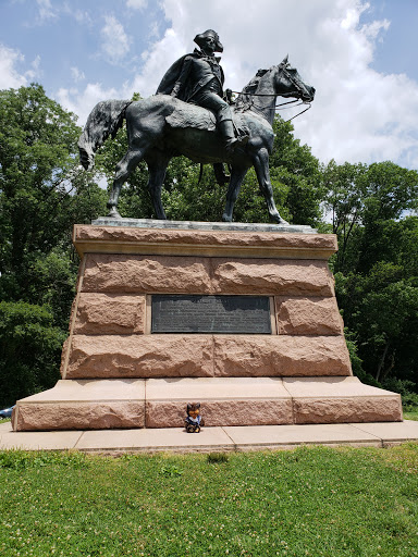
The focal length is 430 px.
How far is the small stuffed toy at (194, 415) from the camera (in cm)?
501.2
